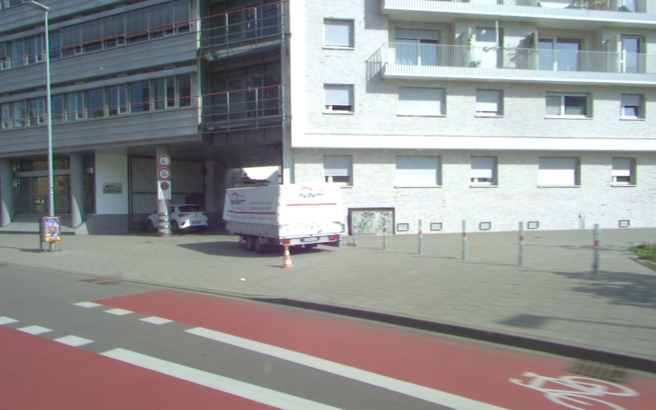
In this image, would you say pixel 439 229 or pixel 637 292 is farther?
pixel 439 229

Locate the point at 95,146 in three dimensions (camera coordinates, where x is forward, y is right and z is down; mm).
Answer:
(22155, -11912, -2862)

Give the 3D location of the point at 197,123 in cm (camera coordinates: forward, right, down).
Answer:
(1946, -585, -353)

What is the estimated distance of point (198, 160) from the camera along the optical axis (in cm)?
2776

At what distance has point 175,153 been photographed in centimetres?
2500

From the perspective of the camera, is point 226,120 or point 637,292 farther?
point 226,120

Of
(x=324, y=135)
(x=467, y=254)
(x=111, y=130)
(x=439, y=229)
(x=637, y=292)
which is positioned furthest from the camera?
(x=111, y=130)

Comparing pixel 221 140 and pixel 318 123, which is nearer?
pixel 318 123

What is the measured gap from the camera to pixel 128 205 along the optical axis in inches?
981

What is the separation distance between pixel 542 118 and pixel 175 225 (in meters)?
18.8

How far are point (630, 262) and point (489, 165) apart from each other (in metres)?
10.6

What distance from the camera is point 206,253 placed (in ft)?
45.1

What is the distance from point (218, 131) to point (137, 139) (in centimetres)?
480

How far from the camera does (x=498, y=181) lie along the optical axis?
20672mm

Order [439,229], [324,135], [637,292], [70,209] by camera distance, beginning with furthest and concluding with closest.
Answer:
[70,209], [439,229], [324,135], [637,292]

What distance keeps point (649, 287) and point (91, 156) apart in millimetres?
25273

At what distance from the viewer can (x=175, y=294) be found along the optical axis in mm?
8030

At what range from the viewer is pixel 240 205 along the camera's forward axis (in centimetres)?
1466

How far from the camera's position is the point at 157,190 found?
26.0 m

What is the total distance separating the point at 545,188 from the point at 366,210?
29.3ft

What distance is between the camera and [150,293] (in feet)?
26.6

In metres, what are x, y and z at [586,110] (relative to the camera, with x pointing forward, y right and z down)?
(21.24, 12.78, -4.47)

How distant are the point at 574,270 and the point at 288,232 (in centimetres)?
717
